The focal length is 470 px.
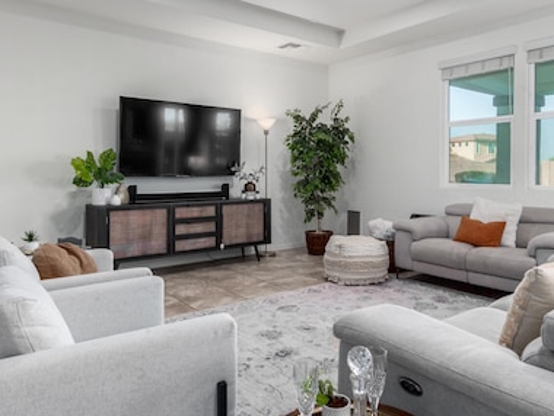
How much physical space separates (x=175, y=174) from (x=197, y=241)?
31.9 inches

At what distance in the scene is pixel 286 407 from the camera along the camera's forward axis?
2279 millimetres

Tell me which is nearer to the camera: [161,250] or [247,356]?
[247,356]

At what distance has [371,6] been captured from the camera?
4938mm

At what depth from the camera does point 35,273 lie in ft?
7.56

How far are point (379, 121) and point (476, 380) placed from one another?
5252mm

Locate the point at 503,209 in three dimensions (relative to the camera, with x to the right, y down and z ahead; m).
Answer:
(2.23, 0.02, 4.44)

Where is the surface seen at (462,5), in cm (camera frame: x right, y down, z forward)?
(187, -204, 442)

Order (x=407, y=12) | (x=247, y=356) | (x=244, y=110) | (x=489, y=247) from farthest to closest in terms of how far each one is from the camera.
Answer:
1. (x=244, y=110)
2. (x=407, y=12)
3. (x=489, y=247)
4. (x=247, y=356)

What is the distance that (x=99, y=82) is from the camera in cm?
520

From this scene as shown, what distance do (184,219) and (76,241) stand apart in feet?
3.74

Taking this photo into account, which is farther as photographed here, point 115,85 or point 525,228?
point 115,85

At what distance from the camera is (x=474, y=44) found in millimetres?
4969

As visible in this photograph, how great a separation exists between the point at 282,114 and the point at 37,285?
5.07m

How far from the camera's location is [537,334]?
4.98ft

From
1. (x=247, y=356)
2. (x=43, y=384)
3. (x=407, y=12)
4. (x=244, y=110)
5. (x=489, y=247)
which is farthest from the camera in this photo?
(x=244, y=110)

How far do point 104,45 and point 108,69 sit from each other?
249 mm

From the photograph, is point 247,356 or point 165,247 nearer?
point 247,356

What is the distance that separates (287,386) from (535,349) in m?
1.46

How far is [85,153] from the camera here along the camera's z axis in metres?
5.14

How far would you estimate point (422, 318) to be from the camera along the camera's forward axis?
5.33ft

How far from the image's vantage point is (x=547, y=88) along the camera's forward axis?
4.46 meters

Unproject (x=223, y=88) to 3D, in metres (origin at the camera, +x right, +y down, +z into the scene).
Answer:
(-0.67, -1.54, 6.06)
